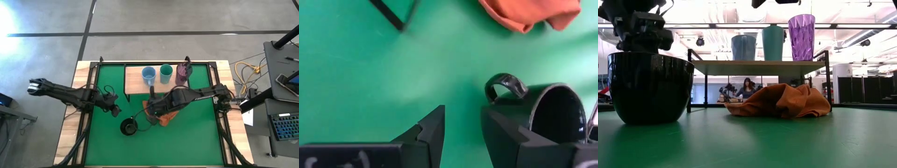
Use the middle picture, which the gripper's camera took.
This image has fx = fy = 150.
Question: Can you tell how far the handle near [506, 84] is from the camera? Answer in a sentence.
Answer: In camera coordinates, the handle near [506, 84] has a depth of 17.0 cm.

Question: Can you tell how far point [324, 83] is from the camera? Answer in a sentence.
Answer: In camera coordinates, point [324, 83] has a depth of 14.7 cm.

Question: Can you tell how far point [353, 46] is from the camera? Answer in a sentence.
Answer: In camera coordinates, point [353, 46] has a depth of 15.9 cm.

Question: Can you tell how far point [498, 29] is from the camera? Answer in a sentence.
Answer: In camera coordinates, point [498, 29] has a depth of 26.0 cm.

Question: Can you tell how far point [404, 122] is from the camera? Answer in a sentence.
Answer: In camera coordinates, point [404, 122] has a depth of 18.1 cm.

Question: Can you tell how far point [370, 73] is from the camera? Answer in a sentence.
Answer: In camera coordinates, point [370, 73] has a depth of 16.6 cm.

